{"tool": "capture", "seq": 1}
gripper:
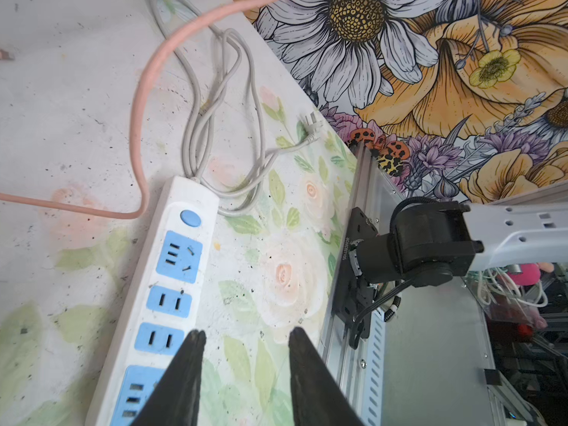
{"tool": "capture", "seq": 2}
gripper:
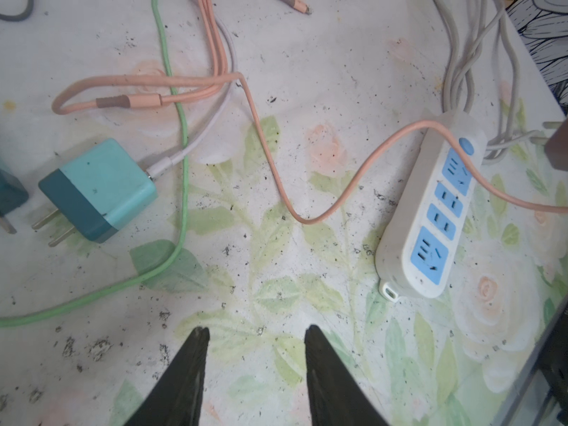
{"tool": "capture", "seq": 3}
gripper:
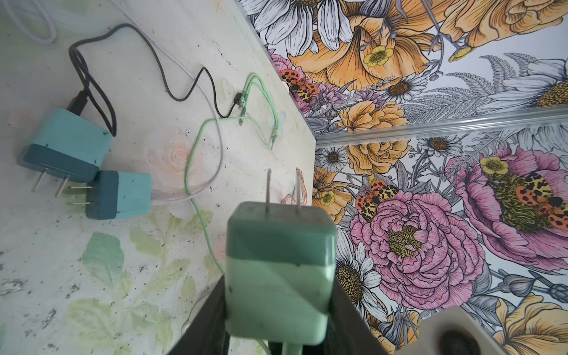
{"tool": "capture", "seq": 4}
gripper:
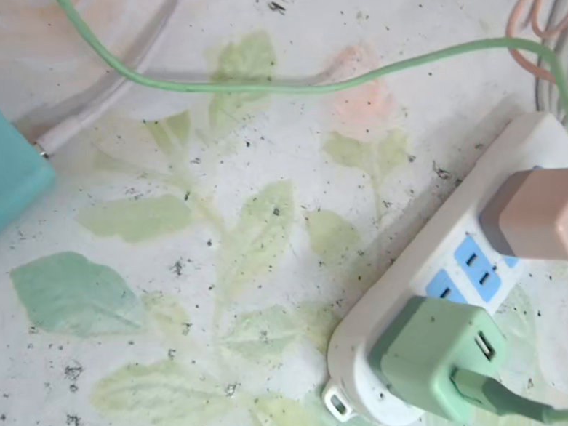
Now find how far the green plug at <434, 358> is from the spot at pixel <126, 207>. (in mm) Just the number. 140
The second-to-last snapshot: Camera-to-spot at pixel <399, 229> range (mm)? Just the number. 674
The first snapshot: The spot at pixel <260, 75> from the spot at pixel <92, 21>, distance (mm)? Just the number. 251
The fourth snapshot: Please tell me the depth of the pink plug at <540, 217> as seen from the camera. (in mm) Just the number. 216
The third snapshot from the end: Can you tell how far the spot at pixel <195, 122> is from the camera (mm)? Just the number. 177
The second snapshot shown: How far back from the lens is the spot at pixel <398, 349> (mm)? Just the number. 219
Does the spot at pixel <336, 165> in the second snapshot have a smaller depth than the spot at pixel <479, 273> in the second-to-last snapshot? Yes
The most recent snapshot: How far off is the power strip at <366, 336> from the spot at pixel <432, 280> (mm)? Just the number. 44
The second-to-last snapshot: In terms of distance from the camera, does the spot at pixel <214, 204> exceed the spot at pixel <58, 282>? Yes
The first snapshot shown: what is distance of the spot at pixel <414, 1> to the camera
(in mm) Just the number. 457
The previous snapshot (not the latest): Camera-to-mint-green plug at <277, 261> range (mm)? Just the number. 71
